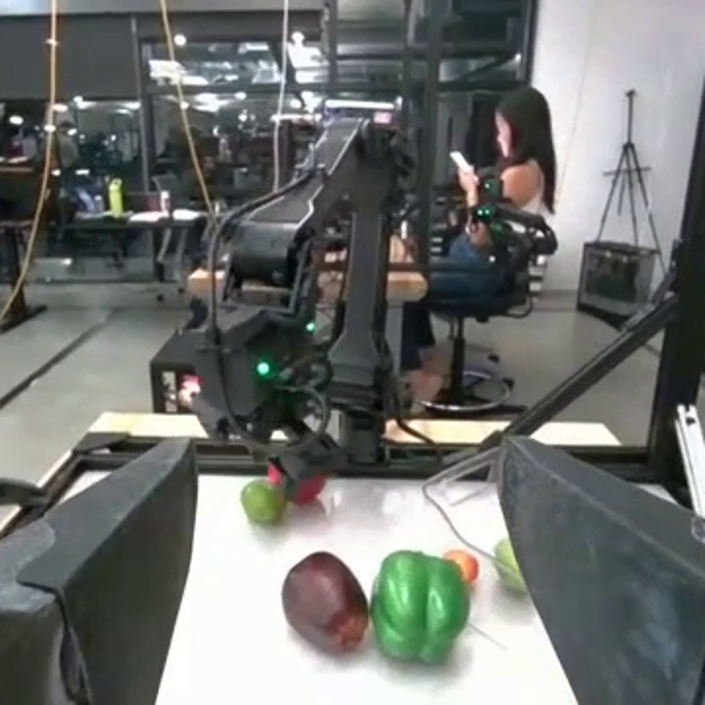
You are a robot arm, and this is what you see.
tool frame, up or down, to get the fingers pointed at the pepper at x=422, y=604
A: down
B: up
A

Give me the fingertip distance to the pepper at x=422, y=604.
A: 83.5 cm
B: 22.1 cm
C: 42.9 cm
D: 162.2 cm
C

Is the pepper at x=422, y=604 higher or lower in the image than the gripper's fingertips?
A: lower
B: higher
A

